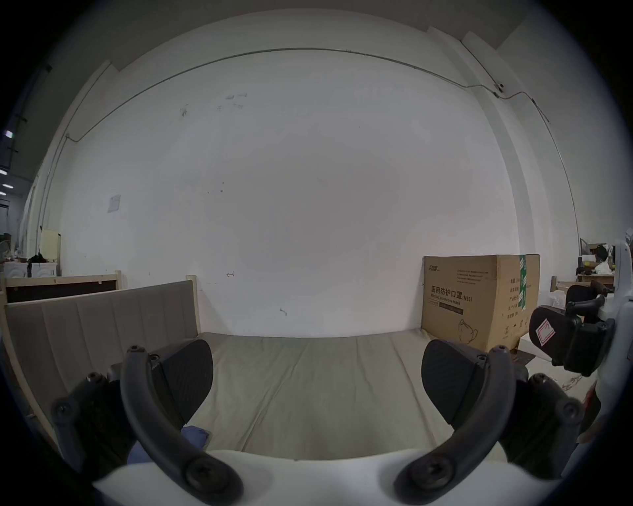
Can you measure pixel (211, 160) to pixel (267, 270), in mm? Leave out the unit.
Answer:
888
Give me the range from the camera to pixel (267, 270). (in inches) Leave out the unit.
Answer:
43.1
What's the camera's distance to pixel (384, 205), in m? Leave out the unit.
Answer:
1.134
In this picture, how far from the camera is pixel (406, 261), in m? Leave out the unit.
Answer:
1.130
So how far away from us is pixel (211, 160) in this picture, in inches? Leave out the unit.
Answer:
43.2
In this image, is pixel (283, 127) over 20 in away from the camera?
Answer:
Yep.
